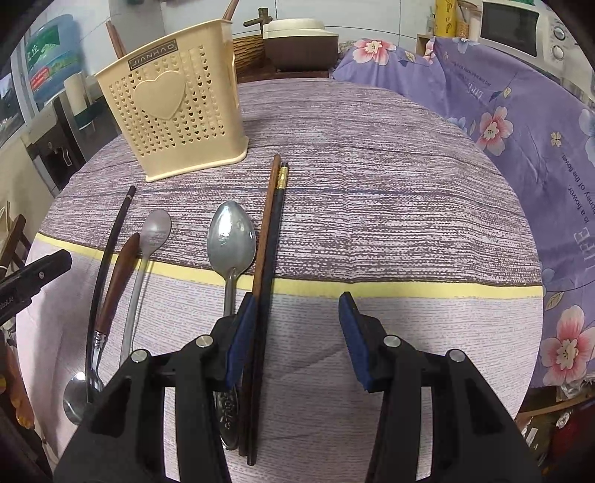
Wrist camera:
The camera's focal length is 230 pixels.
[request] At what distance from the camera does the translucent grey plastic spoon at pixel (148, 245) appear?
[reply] Approximately 16.5 centimetres.
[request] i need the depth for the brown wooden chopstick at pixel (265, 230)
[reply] Roughly 16.8 centimetres from the viewpoint.
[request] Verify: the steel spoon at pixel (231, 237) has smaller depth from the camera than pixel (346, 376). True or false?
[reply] false
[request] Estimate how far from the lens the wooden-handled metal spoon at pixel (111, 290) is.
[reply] Estimated at 13.8 centimetres.
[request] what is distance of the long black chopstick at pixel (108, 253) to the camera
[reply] Depth: 16.2 centimetres.
